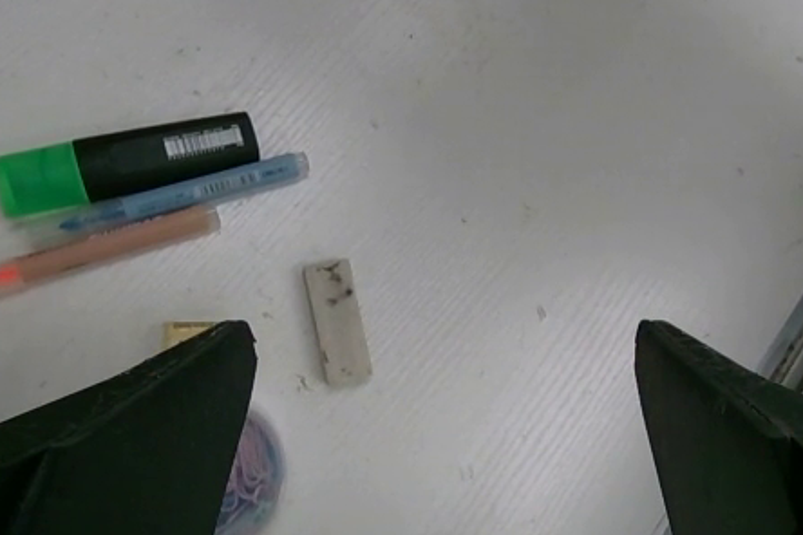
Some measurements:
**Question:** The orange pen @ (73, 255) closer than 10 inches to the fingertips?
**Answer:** Yes.

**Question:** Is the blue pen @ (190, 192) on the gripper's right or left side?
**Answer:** Left.

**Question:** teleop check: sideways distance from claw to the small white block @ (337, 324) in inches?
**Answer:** 2.0 inches left.

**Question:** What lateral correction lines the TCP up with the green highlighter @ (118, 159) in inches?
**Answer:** 5.5 inches left.

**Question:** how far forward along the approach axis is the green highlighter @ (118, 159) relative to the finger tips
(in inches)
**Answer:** 5.4 inches.

